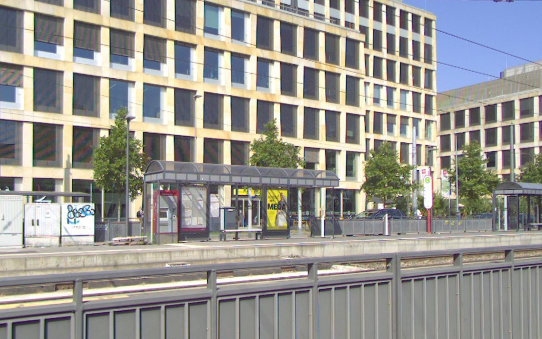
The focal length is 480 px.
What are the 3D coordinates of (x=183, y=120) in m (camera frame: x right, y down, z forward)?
(-7.31, -3.92, 39.41)

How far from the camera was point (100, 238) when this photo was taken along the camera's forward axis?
16996 millimetres

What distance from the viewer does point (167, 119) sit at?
38195mm

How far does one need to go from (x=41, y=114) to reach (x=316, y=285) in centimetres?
3047

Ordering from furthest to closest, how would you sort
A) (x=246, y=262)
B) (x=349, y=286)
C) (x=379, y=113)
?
1. (x=379, y=113)
2. (x=246, y=262)
3. (x=349, y=286)

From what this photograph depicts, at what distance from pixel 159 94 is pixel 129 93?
262cm

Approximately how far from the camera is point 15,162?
102ft

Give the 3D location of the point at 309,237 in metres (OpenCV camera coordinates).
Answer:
(1.47, 2.60, 19.14)

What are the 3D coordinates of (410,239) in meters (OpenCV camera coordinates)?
(5.65, 2.77, 20.38)

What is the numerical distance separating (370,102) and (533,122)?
28141 millimetres

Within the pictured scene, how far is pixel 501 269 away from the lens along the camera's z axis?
951 cm

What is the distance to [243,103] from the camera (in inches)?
1701

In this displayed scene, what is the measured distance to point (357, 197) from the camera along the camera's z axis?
5097 cm

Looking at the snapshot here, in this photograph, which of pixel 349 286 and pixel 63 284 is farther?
pixel 63 284

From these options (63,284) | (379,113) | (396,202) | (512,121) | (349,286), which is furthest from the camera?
(512,121)

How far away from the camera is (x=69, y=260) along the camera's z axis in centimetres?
1199

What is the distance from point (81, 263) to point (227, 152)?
29.5 m

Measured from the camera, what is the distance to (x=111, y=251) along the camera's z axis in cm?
1275

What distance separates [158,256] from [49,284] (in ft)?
14.0

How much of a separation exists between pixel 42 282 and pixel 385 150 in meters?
37.8

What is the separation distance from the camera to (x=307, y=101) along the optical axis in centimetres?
4730

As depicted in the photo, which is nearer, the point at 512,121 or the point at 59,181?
the point at 59,181

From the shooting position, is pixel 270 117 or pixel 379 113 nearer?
pixel 270 117
